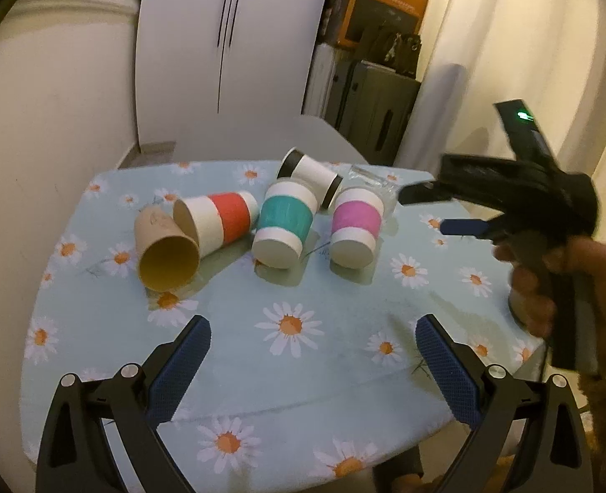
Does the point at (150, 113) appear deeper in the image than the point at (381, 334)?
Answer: Yep.
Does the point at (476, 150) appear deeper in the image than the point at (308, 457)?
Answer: Yep.
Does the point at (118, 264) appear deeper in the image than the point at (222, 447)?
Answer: Yep.
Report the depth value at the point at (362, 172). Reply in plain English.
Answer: Maybe 0.371 m.
